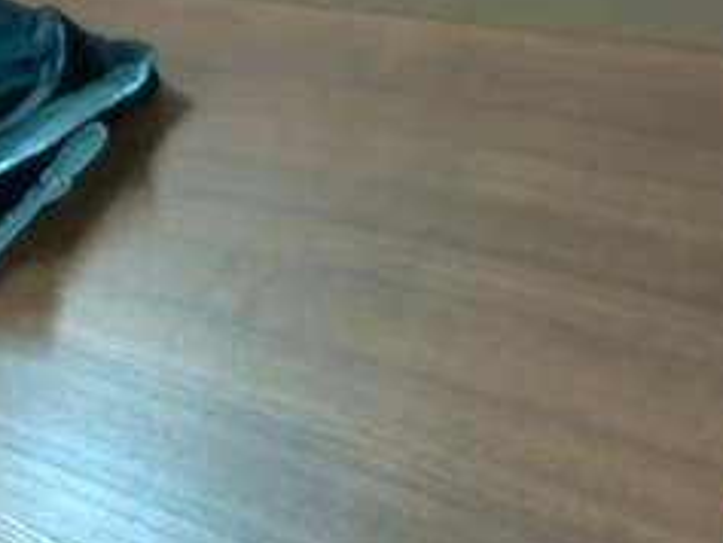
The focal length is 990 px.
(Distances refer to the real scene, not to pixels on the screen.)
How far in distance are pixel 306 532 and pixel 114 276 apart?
24.5 cm

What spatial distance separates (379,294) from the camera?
64.3 cm

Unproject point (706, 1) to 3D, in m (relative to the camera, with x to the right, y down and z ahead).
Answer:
(0.240, -0.190, 0.701)

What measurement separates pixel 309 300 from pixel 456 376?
0.112 metres

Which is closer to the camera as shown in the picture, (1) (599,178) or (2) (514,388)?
(2) (514,388)

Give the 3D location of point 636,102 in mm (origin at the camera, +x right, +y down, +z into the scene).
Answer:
(193, -121, 711)

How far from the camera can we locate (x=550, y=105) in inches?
28.55

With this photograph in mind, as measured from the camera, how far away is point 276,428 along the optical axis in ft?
1.946

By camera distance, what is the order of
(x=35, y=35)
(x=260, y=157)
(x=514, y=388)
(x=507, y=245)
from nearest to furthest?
(x=514, y=388)
(x=507, y=245)
(x=35, y=35)
(x=260, y=157)

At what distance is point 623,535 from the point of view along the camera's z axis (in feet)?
1.714

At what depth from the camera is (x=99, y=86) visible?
0.743m

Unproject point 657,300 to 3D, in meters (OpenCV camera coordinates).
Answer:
(0.173, 0.016, 0.605)

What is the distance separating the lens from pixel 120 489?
585 millimetres

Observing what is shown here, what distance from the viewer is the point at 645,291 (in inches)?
24.07

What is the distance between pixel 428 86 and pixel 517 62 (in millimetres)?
70

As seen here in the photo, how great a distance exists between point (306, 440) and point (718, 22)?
41.5cm

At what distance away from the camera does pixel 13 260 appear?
2.370 ft

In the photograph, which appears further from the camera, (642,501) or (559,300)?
(559,300)

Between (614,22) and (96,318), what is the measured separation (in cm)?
43.7

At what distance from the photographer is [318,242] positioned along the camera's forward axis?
68.1 cm

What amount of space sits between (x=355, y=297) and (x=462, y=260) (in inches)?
2.87

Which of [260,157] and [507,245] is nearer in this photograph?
[507,245]

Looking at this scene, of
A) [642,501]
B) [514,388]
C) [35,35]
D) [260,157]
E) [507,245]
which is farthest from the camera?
[260,157]
